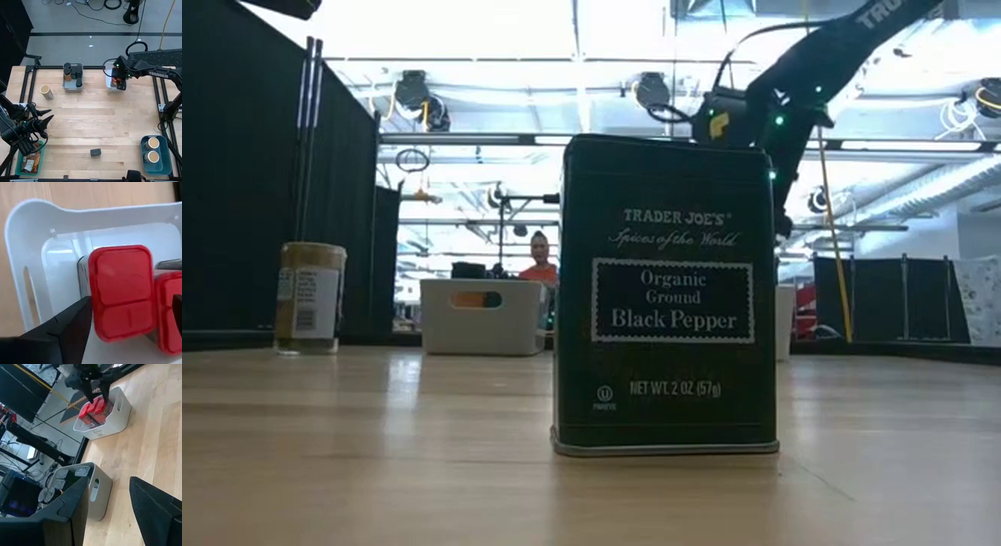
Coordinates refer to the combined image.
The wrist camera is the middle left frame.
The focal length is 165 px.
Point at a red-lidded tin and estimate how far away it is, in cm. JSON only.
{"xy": [122, 291], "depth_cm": 10.8}
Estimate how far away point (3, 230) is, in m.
0.17
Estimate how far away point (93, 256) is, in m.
0.10
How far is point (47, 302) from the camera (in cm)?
17.6
